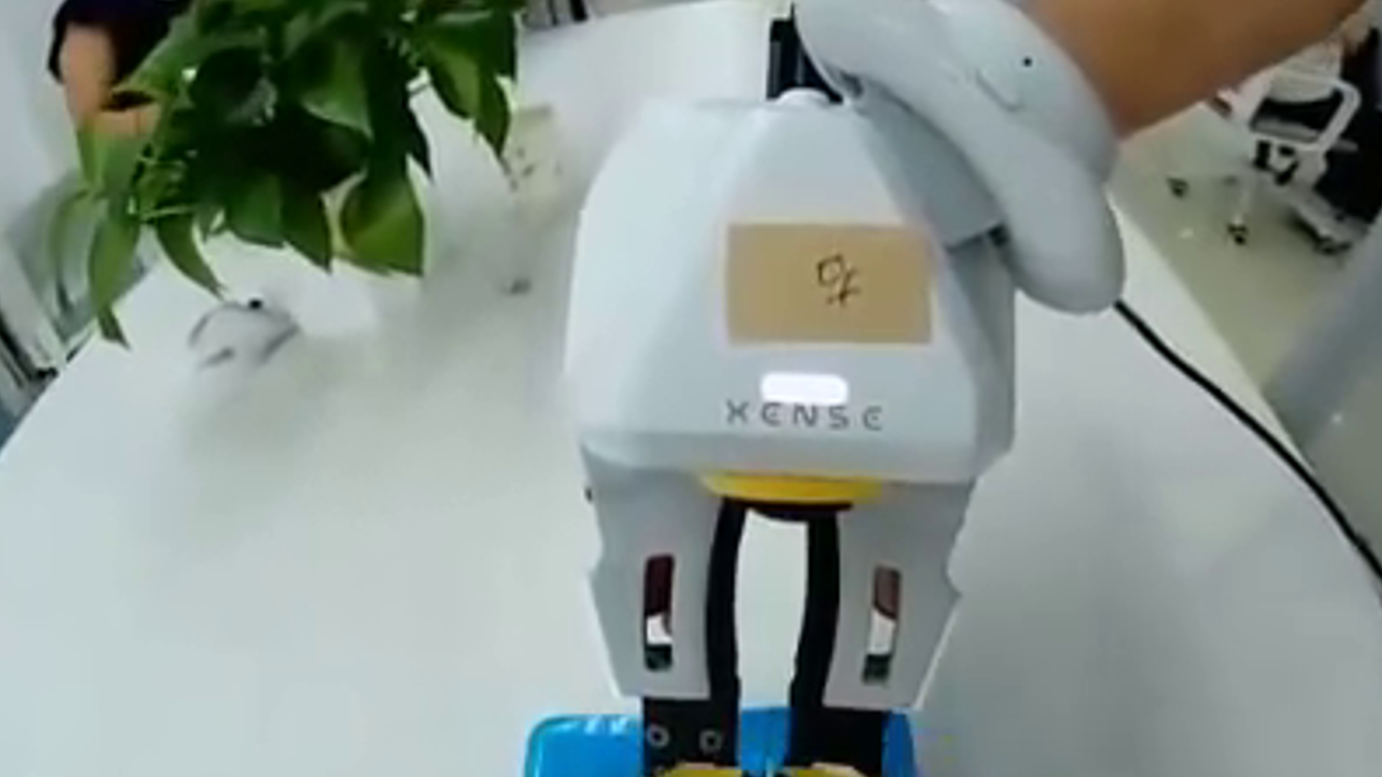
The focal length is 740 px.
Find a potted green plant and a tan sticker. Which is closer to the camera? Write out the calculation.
Potted green plant: at (288, 85), depth ≈ 32.4 cm
Tan sticker: at (799, 278), depth ≈ 9.2 cm
Depths: 9.2 < 32.4
Answer: tan sticker
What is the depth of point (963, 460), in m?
0.093
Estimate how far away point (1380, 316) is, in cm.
29.3
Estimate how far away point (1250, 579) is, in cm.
28.3
